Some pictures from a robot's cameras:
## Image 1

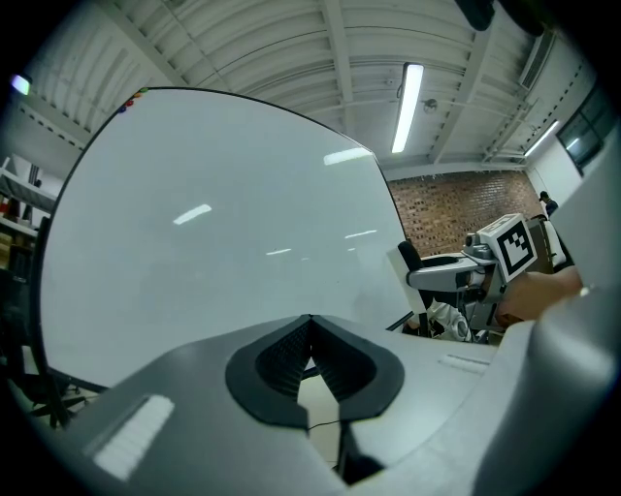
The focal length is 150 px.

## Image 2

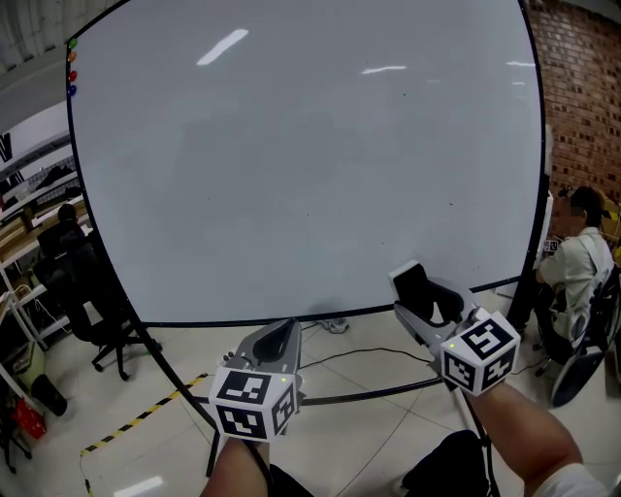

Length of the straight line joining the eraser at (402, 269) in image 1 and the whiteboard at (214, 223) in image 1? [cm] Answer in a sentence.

They're about 33.5 centimeters apart.

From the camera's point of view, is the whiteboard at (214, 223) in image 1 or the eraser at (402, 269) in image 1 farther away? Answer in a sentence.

That's the whiteboard.

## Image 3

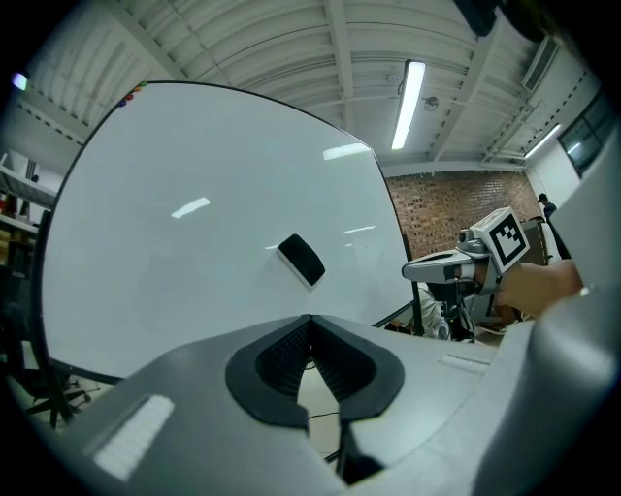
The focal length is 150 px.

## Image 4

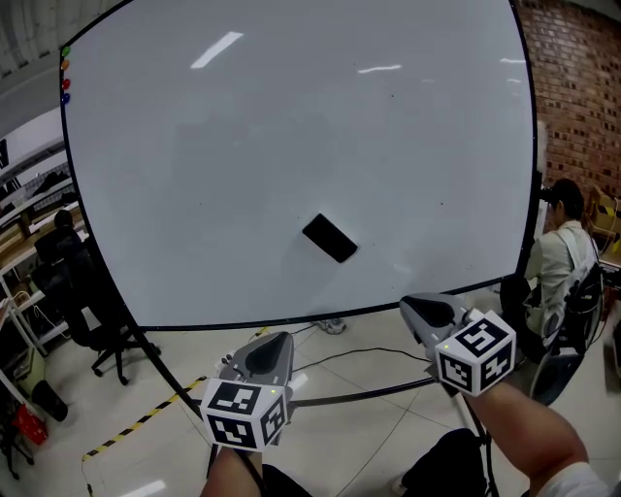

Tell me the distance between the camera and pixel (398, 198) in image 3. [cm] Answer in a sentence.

It's 240.7 centimeters away.

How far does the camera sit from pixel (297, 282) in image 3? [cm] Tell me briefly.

About 31.6 centimeters.

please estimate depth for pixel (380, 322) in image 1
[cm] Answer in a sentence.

It's about 39.5 centimeters away.

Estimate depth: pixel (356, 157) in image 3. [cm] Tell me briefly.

Close to 64.0 centimeters.

